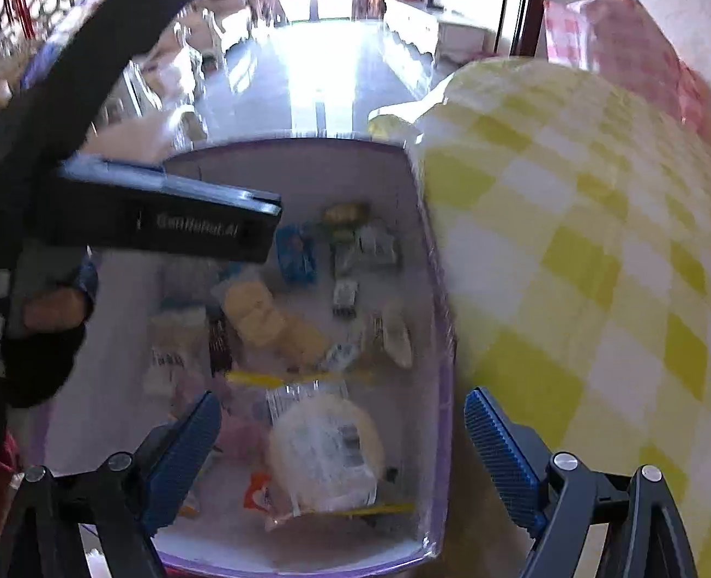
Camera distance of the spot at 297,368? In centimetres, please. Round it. 25
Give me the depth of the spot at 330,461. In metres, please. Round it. 0.15
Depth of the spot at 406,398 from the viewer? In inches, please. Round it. 9
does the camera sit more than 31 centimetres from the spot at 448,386 no
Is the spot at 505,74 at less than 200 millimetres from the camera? no
